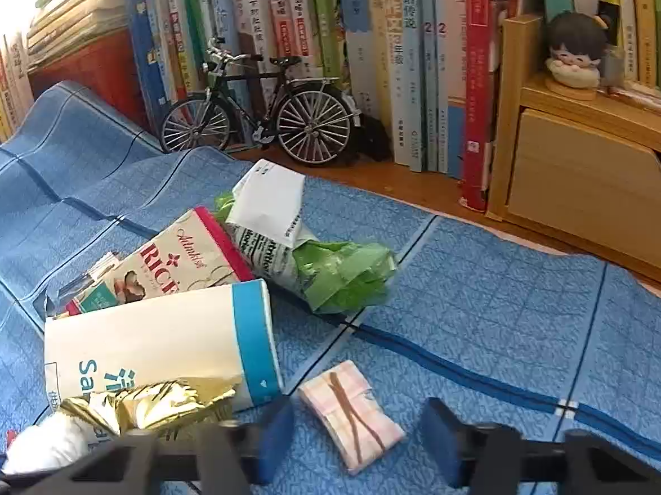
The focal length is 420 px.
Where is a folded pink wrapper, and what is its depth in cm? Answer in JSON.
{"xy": [351, 422], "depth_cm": 15.5}
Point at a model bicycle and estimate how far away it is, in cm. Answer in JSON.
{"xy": [260, 115], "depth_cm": 32.3}
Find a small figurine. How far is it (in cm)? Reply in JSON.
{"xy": [573, 53], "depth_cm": 17.8}
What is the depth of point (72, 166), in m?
0.34
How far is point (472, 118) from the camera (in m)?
0.23
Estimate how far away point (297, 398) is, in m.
0.17
